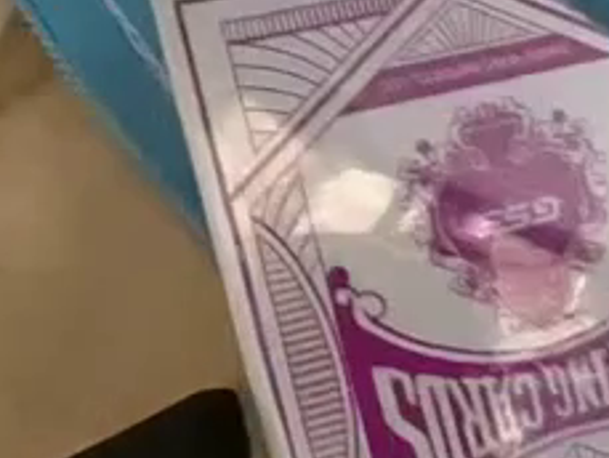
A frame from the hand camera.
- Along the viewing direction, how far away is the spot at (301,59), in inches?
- Approximately 3.7 inches
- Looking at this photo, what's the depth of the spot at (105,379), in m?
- Approximately 0.114 metres
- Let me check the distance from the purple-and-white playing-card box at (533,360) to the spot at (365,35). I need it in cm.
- Approximately 3.9 centimetres
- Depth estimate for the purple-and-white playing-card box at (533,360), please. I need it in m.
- Approximately 0.089 metres
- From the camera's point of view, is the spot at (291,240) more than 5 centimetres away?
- Yes
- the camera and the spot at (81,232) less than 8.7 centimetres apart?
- No
